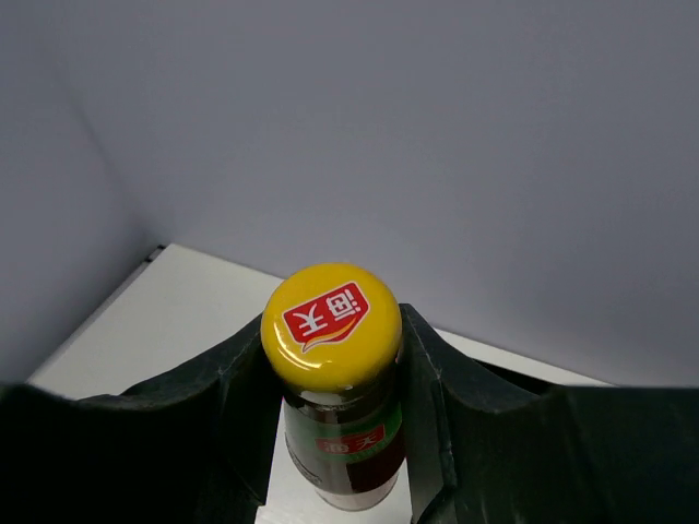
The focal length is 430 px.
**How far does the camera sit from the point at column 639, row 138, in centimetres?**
about 27.9 centimetres

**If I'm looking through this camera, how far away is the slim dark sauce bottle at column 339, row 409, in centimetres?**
about 10.7 centimetres

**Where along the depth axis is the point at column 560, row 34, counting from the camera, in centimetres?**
about 25.8 centimetres

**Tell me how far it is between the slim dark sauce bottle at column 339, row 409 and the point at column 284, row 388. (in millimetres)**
about 15 millimetres

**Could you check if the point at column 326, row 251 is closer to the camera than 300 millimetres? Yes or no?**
no

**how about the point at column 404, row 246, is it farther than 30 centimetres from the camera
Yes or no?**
yes

